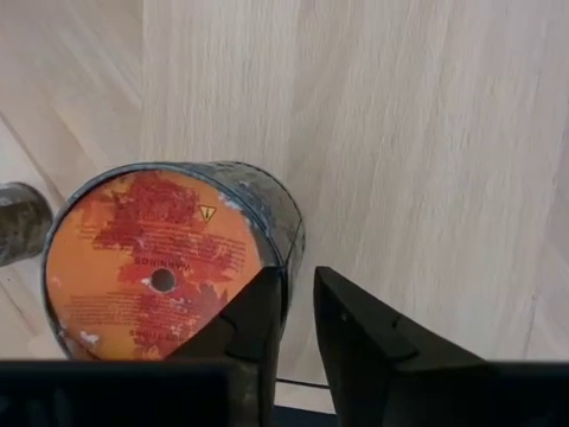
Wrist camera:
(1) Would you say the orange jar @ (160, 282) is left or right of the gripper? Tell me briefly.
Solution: Left.
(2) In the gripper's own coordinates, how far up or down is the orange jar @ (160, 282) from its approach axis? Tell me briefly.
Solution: Shift 0.5 centimetres down to line up.
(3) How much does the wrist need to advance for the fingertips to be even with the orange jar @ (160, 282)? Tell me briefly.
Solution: The orange jar @ (160, 282) is 0.8 centimetres ahead.
